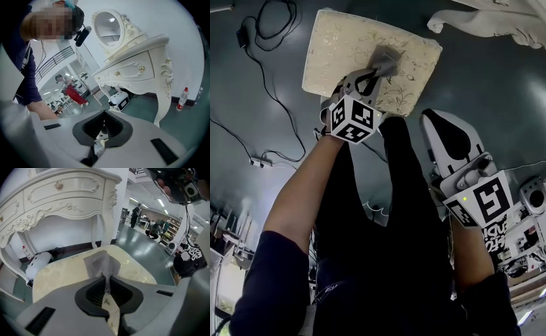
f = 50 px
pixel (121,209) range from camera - 63.6 cm.
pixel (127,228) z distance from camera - 206.4 cm.
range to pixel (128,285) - 6.7 cm.
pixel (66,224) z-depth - 50.9 cm.
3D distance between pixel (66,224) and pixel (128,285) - 75.0 cm.
